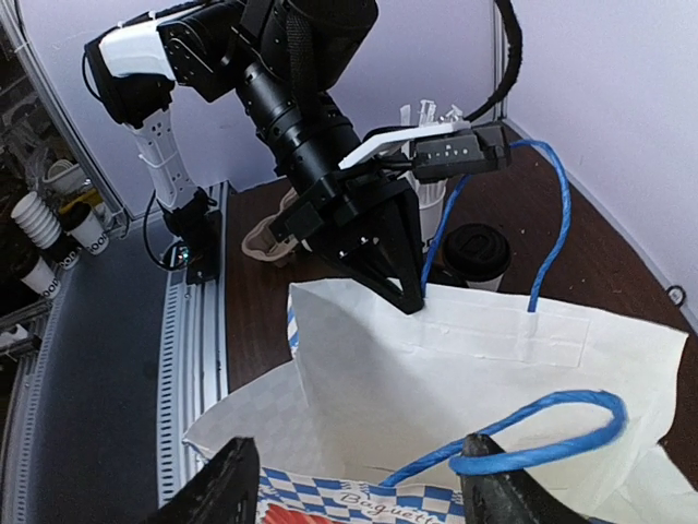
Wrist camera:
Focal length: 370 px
In this image, the paper bag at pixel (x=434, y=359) sits on the gripper's right.
The approach depth from the fingertips to the paper bag is about 15.1 cm.
